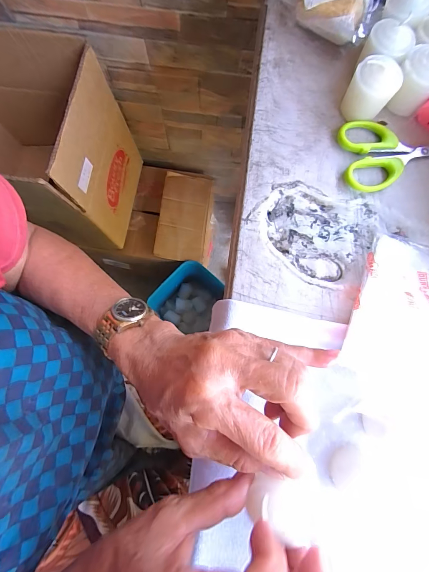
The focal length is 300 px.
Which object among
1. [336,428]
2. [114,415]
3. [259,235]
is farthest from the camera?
[114,415]

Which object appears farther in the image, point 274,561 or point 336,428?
point 336,428

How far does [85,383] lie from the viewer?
0.254 m

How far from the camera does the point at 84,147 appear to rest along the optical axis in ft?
1.818

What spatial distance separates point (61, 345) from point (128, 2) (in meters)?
0.545

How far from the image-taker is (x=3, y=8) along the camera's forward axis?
20.37 inches

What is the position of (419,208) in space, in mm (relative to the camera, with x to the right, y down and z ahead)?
(182, -69, 269)

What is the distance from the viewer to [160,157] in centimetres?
86.5

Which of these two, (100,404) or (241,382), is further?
(100,404)

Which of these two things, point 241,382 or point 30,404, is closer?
point 241,382

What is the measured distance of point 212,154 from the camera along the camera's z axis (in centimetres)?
82.0

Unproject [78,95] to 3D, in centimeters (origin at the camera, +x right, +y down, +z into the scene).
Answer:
(-22.8, -32.1, 51.0)

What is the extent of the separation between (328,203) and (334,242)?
3.6cm

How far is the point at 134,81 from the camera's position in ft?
2.016

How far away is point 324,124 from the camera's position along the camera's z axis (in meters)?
0.283

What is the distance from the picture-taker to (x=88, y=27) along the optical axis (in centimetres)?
52.6

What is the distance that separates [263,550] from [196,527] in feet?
0.141

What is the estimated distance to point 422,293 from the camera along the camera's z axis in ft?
0.769

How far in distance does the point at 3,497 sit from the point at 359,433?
0.240 meters

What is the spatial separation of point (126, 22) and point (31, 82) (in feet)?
0.967

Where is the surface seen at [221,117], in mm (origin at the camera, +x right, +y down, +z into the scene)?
(16, -378, 680)

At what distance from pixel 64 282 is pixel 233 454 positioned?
0.192 metres

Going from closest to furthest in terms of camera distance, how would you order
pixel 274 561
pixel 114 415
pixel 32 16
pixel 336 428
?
pixel 274 561 < pixel 336 428 < pixel 114 415 < pixel 32 16
